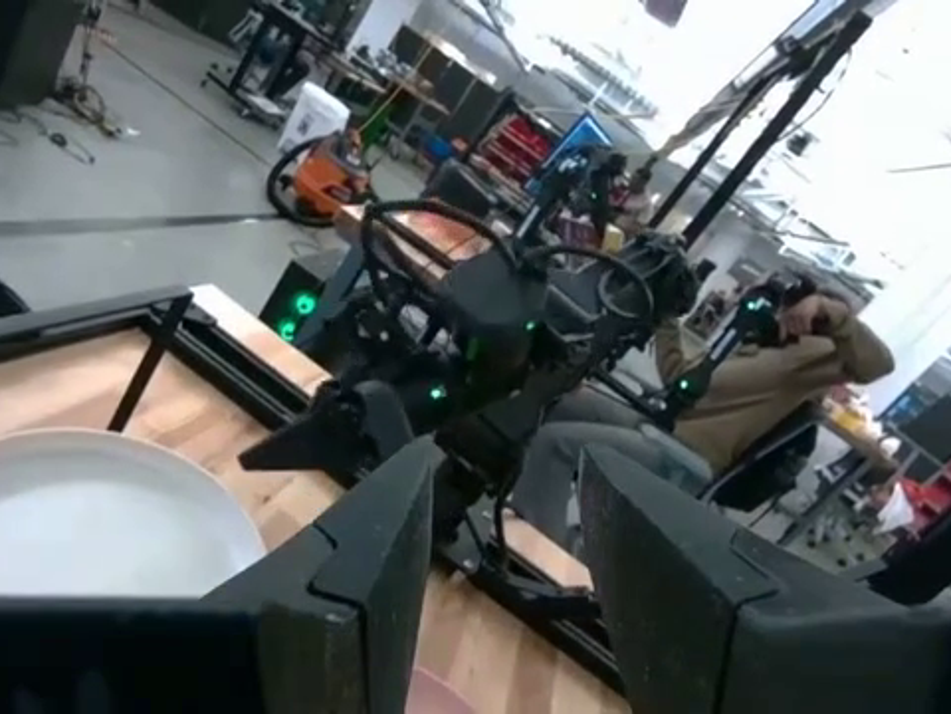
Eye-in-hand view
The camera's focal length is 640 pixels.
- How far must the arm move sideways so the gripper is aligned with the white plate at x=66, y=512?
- left by 9.3 inches
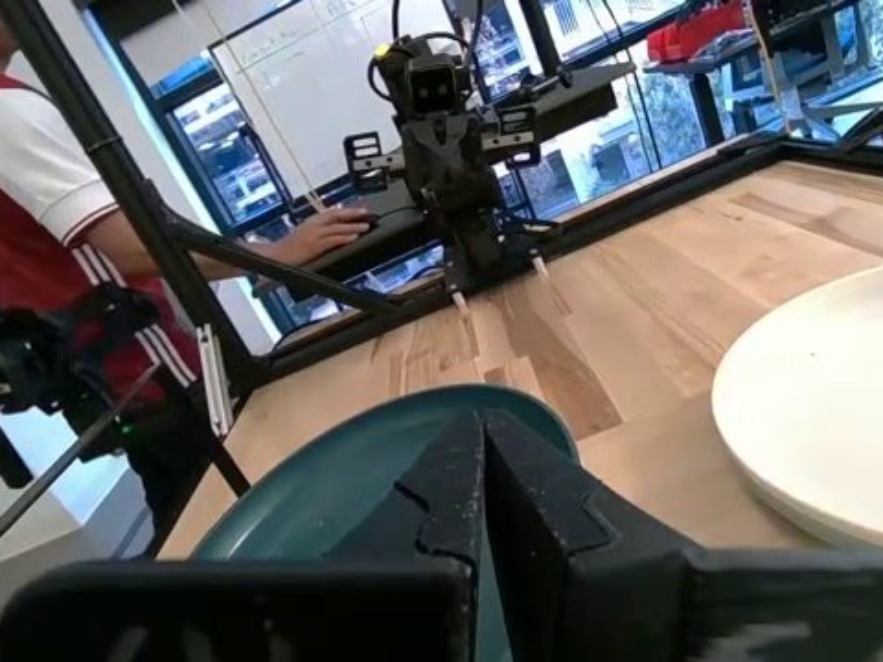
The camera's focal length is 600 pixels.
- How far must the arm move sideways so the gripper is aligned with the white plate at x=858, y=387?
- right by 7.3 inches
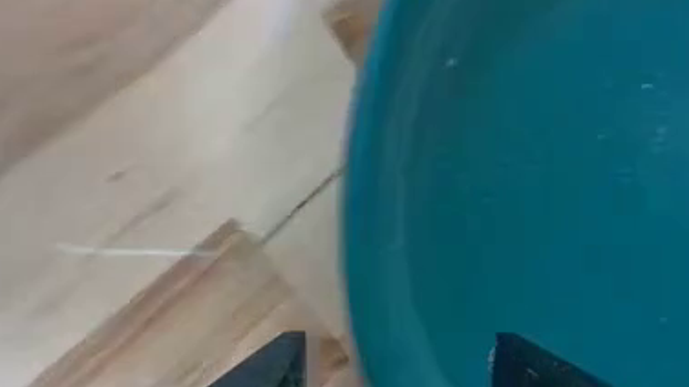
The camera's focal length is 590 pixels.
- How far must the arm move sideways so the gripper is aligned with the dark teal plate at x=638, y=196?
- right by 2.6 inches
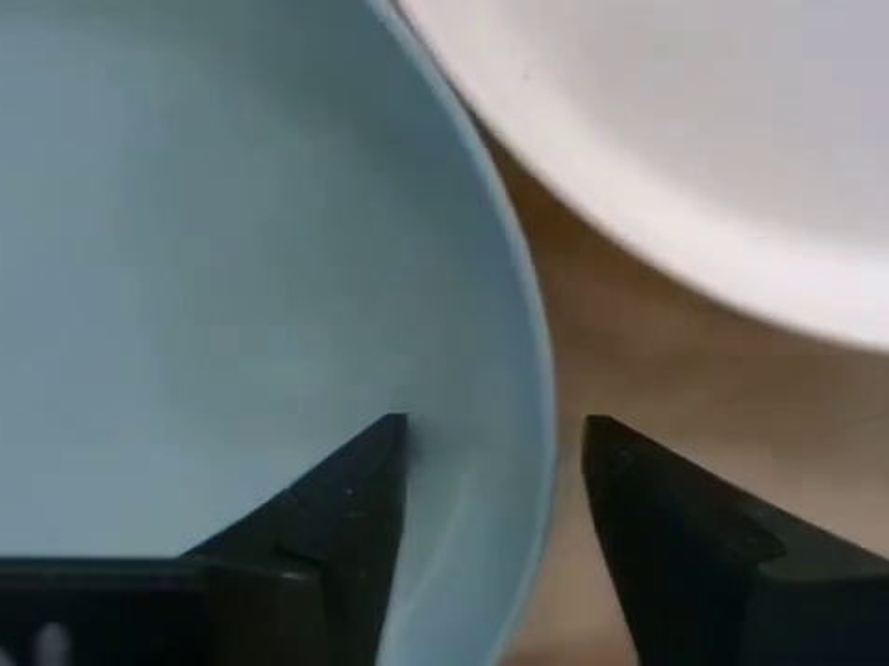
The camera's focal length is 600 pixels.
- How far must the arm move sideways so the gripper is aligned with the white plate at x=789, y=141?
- right by 1.6 inches
